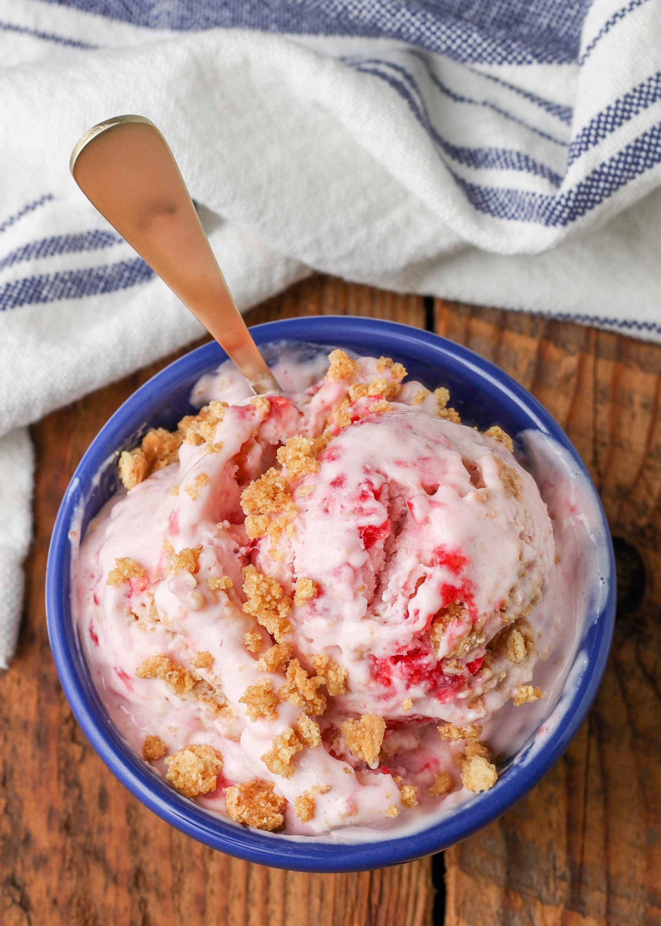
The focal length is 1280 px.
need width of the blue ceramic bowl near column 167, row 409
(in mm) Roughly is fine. 120
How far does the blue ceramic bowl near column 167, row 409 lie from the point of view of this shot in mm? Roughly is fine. 294
